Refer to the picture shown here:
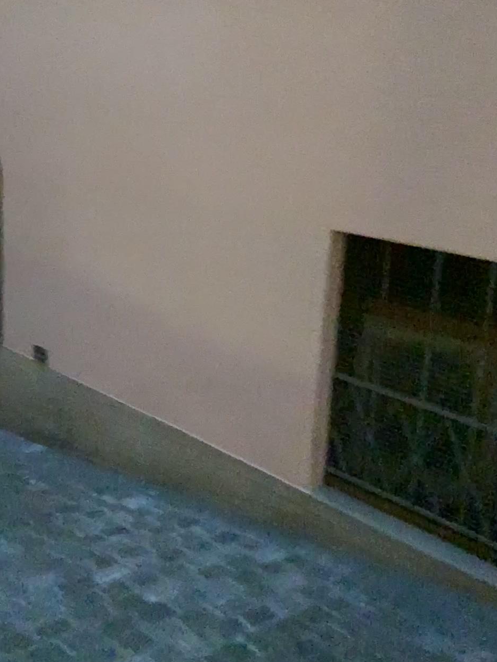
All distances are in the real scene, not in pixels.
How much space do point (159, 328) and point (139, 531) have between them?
83 cm

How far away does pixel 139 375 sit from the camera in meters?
3.65

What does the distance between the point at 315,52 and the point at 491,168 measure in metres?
0.75

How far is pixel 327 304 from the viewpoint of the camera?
2.88 meters

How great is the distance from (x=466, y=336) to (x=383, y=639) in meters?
0.94

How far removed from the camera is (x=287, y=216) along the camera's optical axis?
9.58ft

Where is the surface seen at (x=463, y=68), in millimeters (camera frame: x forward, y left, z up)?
(2355, -607, 742)

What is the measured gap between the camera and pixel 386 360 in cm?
296

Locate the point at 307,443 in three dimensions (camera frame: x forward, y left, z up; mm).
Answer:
(3014, -209, -399)

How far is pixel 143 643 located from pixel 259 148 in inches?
64.7

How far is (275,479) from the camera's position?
124 inches

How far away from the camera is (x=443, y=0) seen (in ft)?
7.76

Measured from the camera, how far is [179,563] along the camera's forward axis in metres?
2.88

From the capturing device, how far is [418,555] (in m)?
2.74

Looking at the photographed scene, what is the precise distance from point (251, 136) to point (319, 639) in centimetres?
166

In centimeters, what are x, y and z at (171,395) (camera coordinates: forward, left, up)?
(352, 32, -27)

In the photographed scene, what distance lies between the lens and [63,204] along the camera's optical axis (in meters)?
3.86
